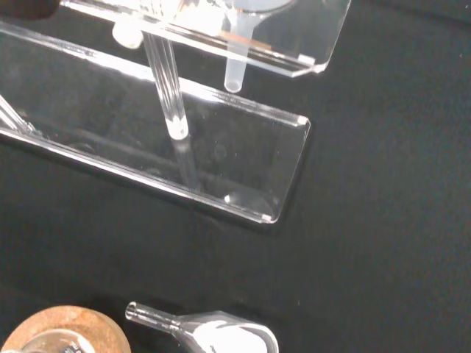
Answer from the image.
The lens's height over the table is 329 millimeters.
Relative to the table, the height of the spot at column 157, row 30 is 177 millimeters.
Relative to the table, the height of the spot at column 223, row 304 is 0 millimeters.
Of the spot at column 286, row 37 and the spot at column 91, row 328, the spot at column 286, row 37 is higher.
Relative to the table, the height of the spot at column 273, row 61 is 180 millimeters.
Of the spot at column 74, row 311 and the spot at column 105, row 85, the spot at column 105, row 85 is lower.
